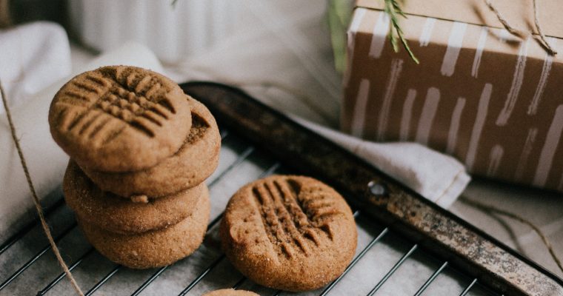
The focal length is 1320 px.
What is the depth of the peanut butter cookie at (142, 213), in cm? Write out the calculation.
Edges: (65, 170), (207, 193)
Real size ≈ 5.4 cm
Apparent size = √((207 - 65)² + (193 - 170)²) = 144 px
Depth = focal length · real size / apparent size = 1320 · 5.4 / 144 = 49.5 cm
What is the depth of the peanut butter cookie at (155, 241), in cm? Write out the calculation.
Edges: (83, 232), (211, 206)
Real size ≈ 5.0 cm
Apparent size = √((211 - 83)² + (232 - 206)²) = 131 px
Depth = focal length · real size / apparent size = 1320 · 5.0 / 131 = 50.4 cm
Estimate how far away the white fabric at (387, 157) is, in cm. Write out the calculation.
Edges: (290, 114), (449, 207)
Real size ≈ 7.8 cm
Apparent size = √((449 - 290)² + (207 - 114)²) = 184 px
Depth = focal length · real size / apparent size = 1320 · 7.8 / 184 = 56.0 cm
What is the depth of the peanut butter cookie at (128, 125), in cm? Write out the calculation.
Edges: (48, 118), (191, 118)
Real size ≈ 5.1 cm
Apparent size = 191 - 48 = 143 px
Depth = focal length · real size / apparent size = 1320 · 5.1 / 143 = 47.1 cm
